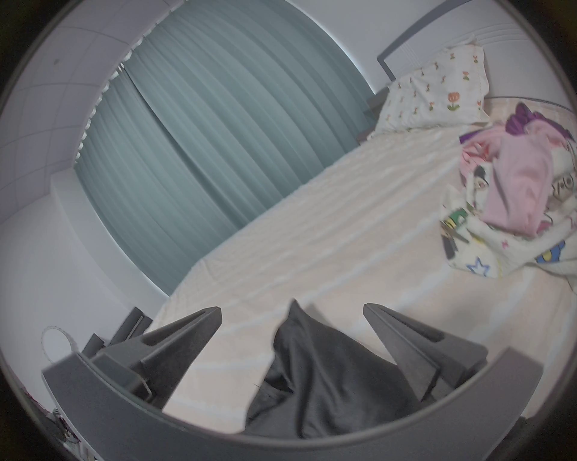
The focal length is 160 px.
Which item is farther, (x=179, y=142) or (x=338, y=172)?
(x=179, y=142)

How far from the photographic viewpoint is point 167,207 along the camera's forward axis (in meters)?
1.31

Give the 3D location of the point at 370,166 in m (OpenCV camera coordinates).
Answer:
(0.284, -0.221, 0.476)

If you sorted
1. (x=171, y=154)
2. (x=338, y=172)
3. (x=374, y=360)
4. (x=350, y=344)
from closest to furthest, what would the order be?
(x=374, y=360), (x=350, y=344), (x=338, y=172), (x=171, y=154)

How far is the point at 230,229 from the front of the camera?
1.37 metres

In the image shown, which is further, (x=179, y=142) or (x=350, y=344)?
(x=179, y=142)

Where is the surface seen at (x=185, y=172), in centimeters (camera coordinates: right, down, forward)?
(-91.1, -51.6, 117.4)

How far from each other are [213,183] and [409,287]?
4.598 feet

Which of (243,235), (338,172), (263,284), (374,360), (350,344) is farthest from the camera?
(243,235)

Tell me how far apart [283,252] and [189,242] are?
149.3 cm

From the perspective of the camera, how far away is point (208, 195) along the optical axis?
125.7 cm

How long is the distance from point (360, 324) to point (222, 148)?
4.493ft

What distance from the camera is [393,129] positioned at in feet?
1.98

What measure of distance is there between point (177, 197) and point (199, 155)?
0.47 meters

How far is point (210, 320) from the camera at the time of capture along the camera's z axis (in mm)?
74

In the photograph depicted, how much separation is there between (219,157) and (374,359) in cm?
140.6

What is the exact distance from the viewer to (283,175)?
47.76 inches

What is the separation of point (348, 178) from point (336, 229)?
296mm

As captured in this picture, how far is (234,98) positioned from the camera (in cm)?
94.4

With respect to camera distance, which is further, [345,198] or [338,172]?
[338,172]

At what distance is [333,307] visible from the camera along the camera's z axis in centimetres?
18.2

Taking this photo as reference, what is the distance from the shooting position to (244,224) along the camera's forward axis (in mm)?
1380

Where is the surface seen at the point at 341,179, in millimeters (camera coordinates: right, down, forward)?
(204, -196, 566)
